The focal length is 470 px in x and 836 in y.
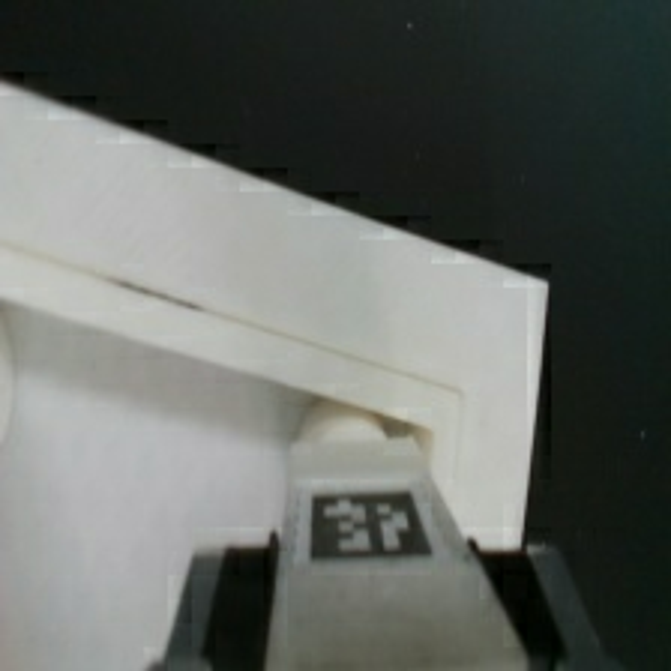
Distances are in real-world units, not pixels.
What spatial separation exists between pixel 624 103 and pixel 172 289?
0.486 ft

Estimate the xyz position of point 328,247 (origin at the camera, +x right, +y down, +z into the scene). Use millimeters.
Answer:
(-3, -12, 123)

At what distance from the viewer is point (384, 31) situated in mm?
150

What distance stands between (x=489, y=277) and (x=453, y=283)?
10 millimetres

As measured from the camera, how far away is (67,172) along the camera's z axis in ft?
0.381

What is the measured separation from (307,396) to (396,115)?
0.058 m

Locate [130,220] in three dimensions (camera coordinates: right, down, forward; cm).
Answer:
(-5.2, -1.5, 11.8)

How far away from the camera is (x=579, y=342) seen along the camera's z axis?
0.529ft

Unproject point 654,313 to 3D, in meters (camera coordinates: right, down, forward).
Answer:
(0.108, -0.003, 0.164)

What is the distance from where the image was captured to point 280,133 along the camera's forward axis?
148mm

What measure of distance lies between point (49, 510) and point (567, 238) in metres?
0.172

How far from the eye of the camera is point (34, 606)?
5.70 inches

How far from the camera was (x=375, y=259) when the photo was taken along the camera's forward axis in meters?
0.124

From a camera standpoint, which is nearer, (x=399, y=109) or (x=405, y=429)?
(x=405, y=429)

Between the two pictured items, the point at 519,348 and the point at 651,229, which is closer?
the point at 519,348

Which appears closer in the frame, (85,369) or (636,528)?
(85,369)

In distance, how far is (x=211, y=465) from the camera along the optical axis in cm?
14.8

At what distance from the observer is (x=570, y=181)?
0.158m

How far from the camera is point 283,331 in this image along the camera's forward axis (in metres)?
0.123
